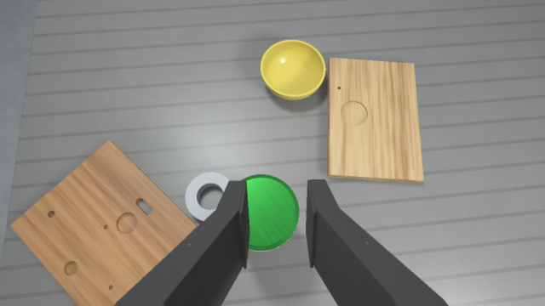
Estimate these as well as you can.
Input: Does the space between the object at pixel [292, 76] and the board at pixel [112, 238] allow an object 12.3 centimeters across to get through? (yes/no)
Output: yes
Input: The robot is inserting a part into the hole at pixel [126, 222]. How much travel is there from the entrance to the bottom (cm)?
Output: approx. 0.6 centimeters
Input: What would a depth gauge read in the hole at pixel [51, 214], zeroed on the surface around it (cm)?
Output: approx. 0.7 centimeters
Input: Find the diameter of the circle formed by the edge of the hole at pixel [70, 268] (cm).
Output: approx. 1.5 centimeters
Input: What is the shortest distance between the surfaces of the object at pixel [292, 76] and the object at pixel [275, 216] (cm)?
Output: approx. 12.5 centimeters
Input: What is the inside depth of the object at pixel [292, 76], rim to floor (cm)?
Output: approx. 2.7 centimeters
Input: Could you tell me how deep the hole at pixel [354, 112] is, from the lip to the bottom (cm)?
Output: approx. 0.4 centimeters
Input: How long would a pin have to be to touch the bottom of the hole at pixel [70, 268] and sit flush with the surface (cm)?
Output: approx. 0.6 centimeters
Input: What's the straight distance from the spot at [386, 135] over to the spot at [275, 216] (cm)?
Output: approx. 21.7 centimeters
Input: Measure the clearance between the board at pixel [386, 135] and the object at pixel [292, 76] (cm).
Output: approx. 1.3 centimeters
